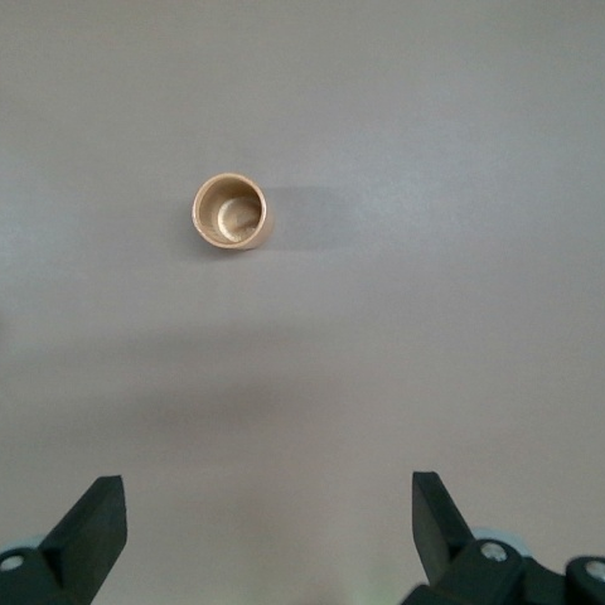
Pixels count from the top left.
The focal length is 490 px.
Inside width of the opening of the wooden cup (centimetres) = 7.3
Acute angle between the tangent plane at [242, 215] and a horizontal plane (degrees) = 15
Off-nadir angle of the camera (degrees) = 6
